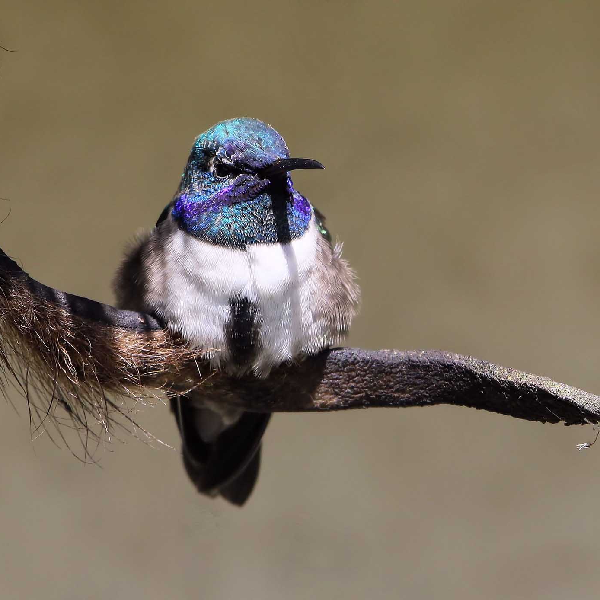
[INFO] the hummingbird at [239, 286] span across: 0.051 meters.
